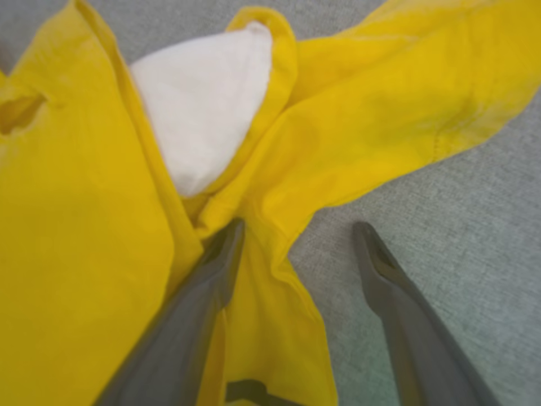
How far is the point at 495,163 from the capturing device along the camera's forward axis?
9.1 centimetres

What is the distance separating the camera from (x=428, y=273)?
91mm

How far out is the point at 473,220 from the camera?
0.090m

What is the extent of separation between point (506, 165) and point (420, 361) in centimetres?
7.5

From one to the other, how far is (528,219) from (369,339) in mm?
67

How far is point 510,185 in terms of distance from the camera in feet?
0.291

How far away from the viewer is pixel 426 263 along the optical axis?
9.1 centimetres

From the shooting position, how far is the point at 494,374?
0.082 metres

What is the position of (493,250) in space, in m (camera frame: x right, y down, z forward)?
(0.075, 0.016, 0.087)

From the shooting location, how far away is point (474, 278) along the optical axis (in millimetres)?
88

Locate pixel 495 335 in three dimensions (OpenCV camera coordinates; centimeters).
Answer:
(7.3, 4.3, 8.4)

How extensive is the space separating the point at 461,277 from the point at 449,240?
0.013 meters

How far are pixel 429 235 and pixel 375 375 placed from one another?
0.166ft

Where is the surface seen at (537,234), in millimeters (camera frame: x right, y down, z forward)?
(88, 11, 84)

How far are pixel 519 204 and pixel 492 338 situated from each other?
0.148 feet

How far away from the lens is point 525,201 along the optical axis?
0.087m

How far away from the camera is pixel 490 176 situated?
0.091m
